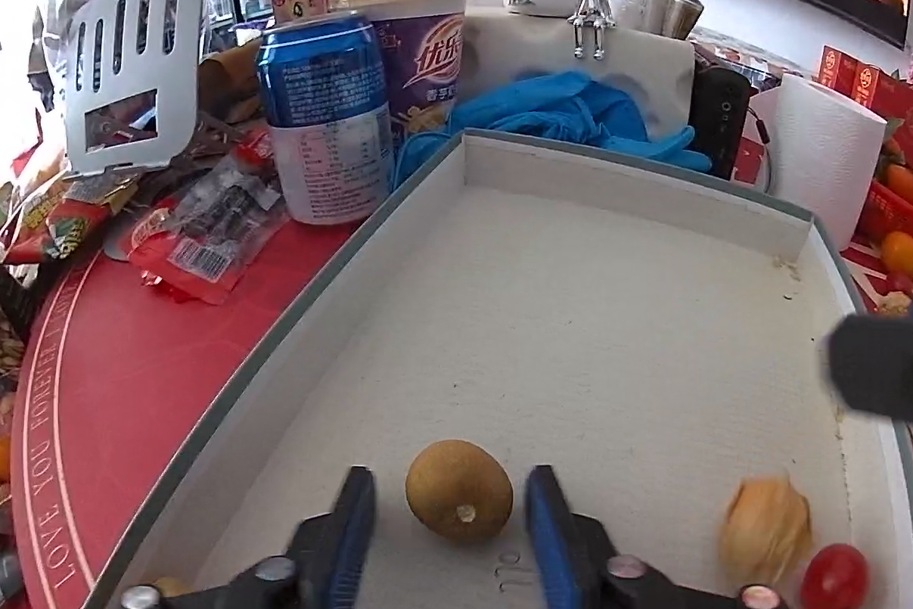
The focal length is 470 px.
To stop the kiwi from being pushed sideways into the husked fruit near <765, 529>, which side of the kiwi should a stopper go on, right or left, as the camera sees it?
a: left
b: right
b
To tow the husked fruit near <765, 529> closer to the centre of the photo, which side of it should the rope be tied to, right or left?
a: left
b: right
a
